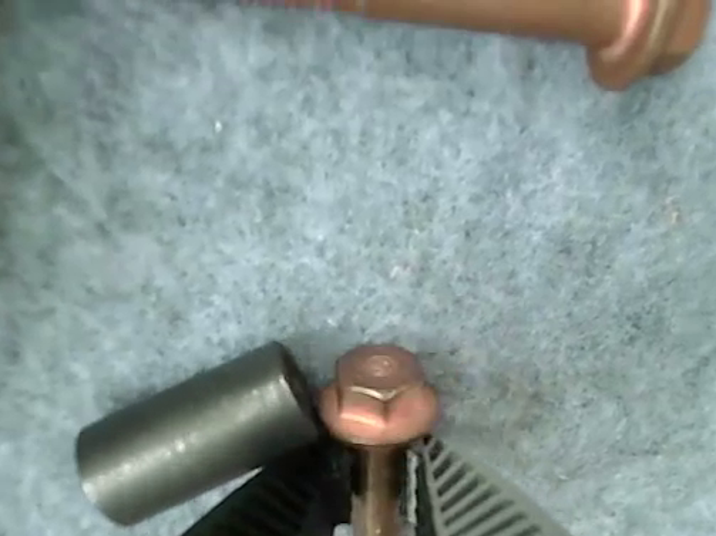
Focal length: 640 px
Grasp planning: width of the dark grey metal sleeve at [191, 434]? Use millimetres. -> About 17mm
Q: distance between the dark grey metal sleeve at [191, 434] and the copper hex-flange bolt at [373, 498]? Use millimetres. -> About 37mm
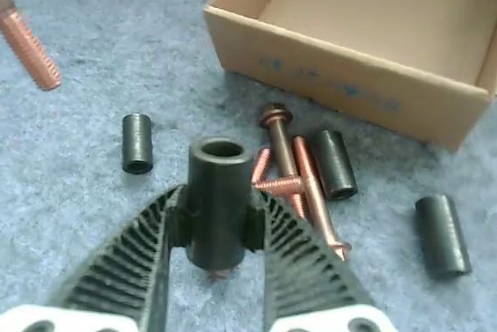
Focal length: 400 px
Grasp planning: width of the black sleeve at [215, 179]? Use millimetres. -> About 17mm
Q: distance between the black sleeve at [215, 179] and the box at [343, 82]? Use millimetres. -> About 127mm
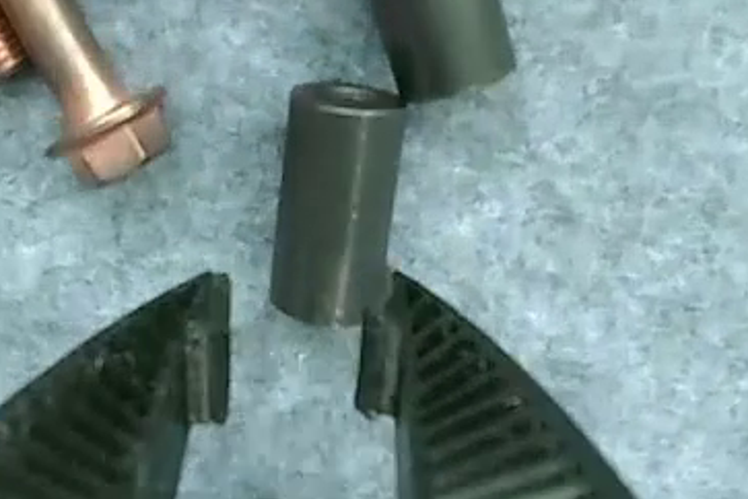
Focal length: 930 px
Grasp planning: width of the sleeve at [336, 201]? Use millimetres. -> About 17mm
